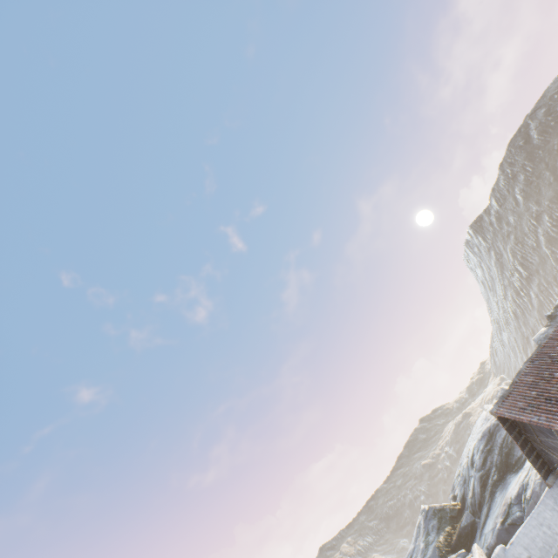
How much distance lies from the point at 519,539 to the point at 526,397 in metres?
6.38

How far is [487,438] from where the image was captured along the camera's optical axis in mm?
26141

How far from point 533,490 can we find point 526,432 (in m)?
6.13

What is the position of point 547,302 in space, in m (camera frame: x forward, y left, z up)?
(79.12, -76.03, -6.55)

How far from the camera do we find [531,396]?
40.7 feet

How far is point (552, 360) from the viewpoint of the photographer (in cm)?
1330

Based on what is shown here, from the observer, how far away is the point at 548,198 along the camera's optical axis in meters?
77.9

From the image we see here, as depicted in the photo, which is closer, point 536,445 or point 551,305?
point 536,445

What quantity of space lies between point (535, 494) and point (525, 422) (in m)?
6.83

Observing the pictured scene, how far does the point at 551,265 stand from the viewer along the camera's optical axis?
253ft

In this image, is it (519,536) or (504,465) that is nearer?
(519,536)

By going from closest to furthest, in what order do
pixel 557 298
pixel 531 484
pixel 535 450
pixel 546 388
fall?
pixel 546 388 < pixel 535 450 < pixel 531 484 < pixel 557 298

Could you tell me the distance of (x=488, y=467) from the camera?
80.2 feet

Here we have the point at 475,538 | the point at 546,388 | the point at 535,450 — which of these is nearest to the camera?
the point at 546,388

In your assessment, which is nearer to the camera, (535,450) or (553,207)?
(535,450)

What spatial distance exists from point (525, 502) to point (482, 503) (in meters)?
8.26

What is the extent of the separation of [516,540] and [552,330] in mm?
10082

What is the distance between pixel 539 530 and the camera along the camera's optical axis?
12492 millimetres

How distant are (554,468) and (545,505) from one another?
1749mm

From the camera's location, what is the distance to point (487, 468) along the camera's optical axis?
24.5 meters

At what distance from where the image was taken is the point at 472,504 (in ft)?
79.9

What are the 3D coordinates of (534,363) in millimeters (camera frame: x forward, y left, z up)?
(13859, -12712, -4179)

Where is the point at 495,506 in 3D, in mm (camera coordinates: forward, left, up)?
(21766, -16902, -17719)
